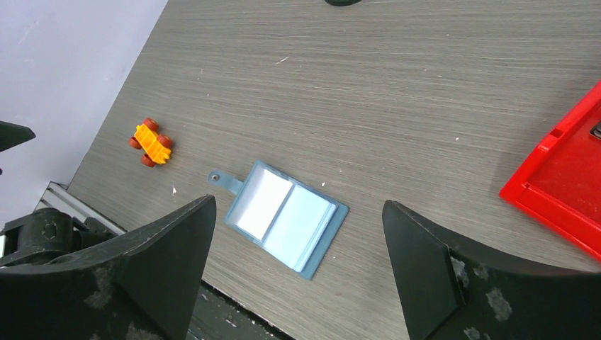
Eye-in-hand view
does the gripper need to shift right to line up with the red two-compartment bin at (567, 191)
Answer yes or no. Yes
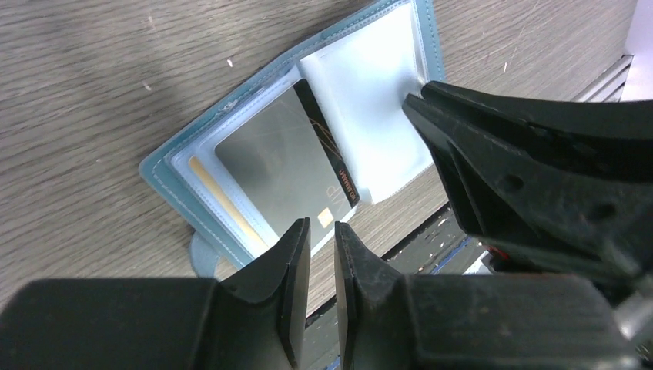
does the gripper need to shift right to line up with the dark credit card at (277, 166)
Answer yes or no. No
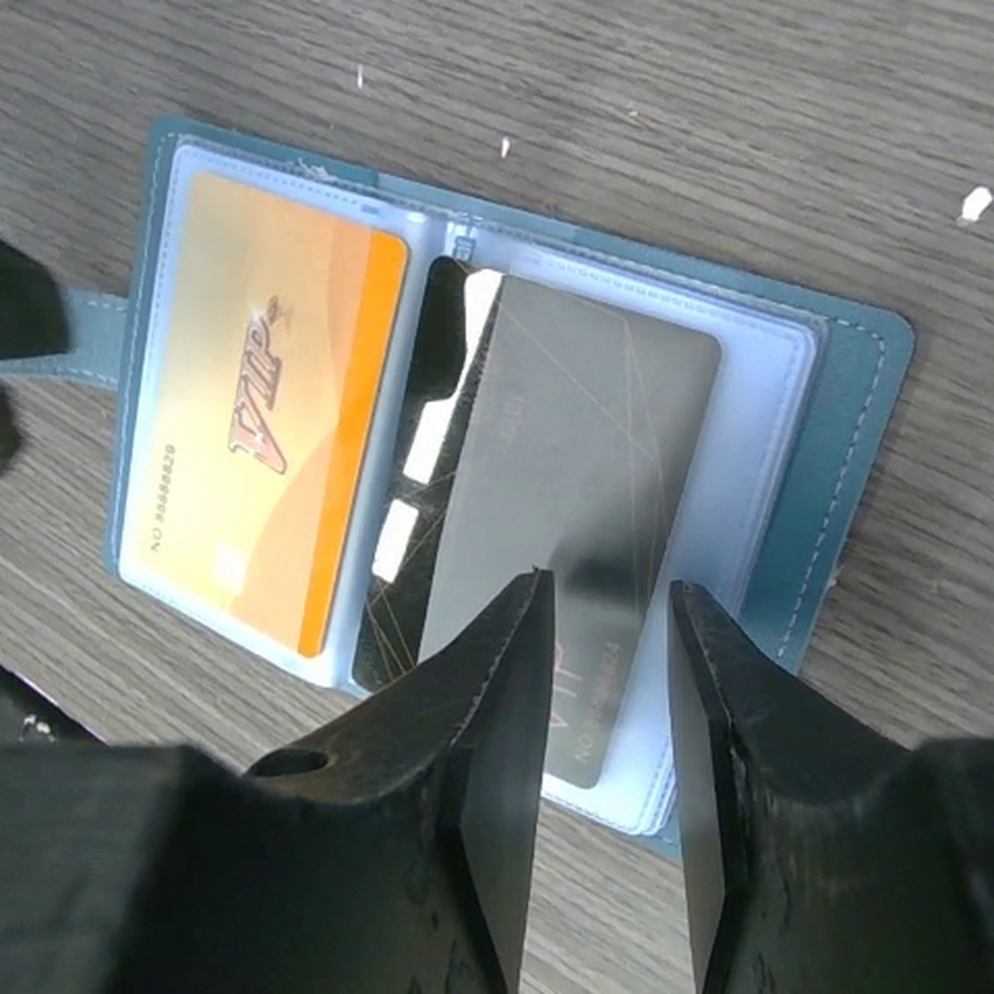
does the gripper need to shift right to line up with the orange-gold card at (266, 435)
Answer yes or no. No
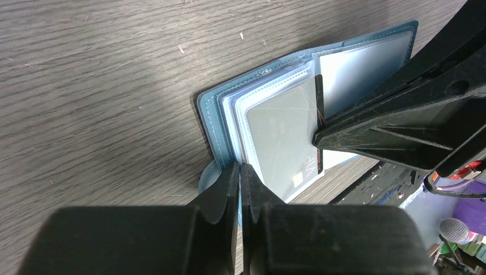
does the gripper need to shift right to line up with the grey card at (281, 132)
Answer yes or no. Yes
